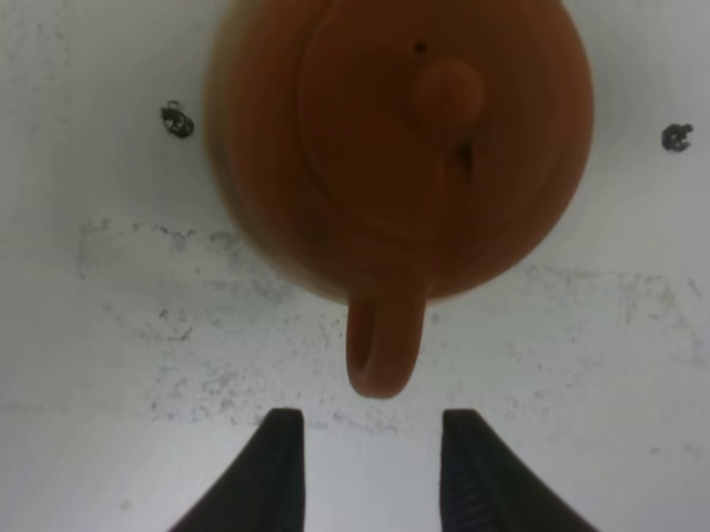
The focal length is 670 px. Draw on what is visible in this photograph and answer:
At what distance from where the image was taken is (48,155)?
194mm

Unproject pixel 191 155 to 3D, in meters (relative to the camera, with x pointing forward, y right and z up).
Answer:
(0.197, -0.047, 0.031)

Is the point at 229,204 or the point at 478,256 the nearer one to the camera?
the point at 478,256

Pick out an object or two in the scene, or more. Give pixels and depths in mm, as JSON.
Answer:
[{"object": "brown teapot", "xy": [399, 143], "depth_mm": 133}]

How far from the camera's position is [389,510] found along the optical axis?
21.6 cm

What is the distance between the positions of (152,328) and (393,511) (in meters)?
0.095

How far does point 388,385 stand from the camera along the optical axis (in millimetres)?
154

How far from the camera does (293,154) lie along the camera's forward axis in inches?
5.43

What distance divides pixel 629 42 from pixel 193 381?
0.550ft

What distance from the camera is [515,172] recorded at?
0.138 metres

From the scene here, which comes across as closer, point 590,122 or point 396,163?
point 396,163

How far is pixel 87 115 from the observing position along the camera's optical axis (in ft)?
0.634

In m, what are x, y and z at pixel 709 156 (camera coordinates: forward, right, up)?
(0.214, 0.112, 0.033)

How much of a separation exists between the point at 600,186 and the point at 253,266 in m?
0.110

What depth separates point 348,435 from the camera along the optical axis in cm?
21.2

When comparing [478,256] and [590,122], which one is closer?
[478,256]

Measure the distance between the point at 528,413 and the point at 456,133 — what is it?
118 millimetres

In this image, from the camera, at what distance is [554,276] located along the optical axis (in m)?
0.213
